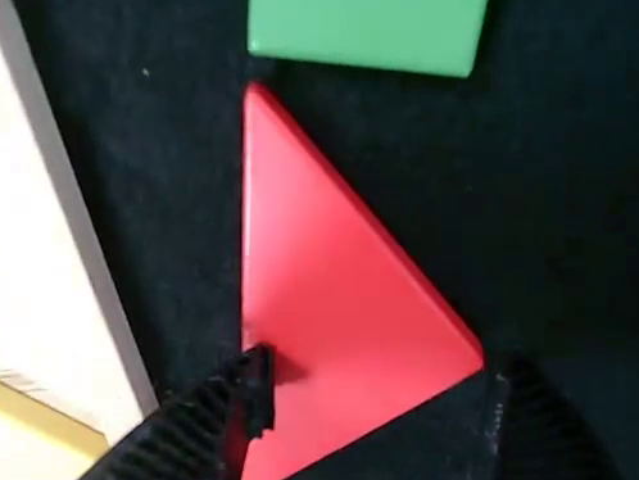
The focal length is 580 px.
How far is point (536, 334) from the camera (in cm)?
12.4
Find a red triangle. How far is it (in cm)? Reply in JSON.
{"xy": [341, 321], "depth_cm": 12.1}
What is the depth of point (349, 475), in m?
0.148
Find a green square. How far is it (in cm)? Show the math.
Location: (370, 26)
Endpoints: (248, 33), (480, 33)
Apparent size = 480 - 248 = 232 px
True size ≈ 3.5 cm
Depth = focal length * true size / apparent size = 580 * 3.5 / 232 = 8.8 cm
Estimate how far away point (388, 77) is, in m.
0.100
